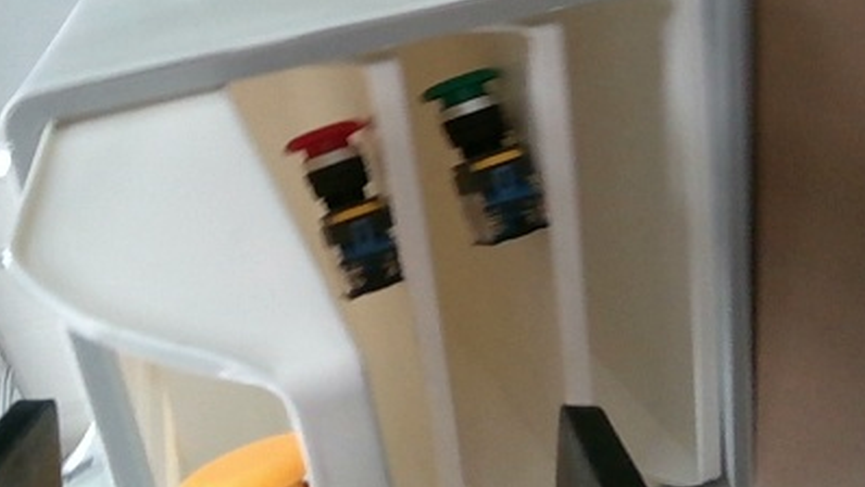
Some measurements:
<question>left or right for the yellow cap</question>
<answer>left</answer>
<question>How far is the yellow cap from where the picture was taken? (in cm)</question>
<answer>33</answer>
